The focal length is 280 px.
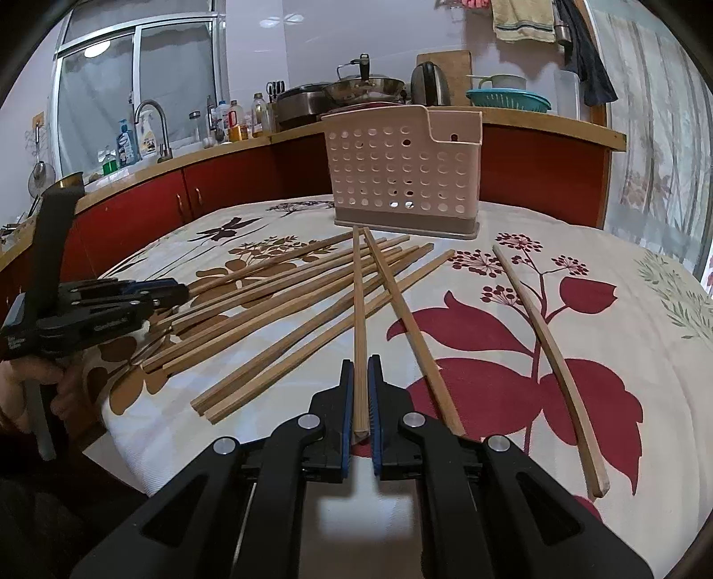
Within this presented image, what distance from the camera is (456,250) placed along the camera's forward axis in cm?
25.6

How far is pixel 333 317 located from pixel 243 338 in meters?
0.062

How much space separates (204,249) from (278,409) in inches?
12.26

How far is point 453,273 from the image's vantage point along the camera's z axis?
217 millimetres

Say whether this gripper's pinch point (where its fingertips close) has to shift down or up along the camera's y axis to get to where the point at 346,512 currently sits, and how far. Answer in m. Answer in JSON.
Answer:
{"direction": "down", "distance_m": 0.042}

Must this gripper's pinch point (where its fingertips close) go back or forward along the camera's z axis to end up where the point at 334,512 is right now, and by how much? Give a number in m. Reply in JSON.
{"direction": "back", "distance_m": 0.050}

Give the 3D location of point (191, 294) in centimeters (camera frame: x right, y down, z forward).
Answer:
(-15.7, -0.6, 22.3)

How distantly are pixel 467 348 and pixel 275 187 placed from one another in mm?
1066

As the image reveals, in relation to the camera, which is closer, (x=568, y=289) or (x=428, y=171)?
(x=568, y=289)

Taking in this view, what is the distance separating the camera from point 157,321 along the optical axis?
19.3 centimetres

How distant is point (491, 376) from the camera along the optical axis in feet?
0.409

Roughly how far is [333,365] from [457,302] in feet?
0.319

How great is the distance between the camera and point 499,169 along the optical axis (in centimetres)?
49.8

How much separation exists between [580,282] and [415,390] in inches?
7.65

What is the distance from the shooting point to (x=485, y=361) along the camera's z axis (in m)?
0.134

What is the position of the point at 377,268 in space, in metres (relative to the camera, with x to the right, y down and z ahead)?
(0.015, -0.027, 0.230)

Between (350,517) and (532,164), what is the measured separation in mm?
638

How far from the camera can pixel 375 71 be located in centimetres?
100.0

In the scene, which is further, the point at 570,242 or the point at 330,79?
the point at 330,79

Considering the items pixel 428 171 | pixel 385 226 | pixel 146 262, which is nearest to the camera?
pixel 428 171

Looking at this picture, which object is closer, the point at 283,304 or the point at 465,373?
the point at 465,373

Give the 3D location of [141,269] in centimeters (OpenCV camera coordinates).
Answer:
(-34.2, -4.9, 32.6)

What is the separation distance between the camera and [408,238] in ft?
0.938

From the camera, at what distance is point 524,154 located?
44.1 cm

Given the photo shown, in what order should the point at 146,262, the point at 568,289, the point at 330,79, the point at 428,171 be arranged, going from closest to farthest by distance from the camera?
the point at 568,289 < the point at 428,171 < the point at 146,262 < the point at 330,79

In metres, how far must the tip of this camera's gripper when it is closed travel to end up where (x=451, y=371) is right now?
0.046

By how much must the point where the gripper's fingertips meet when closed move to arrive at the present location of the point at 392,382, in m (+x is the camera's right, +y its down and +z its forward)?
(0.016, 0.004, 0.001)
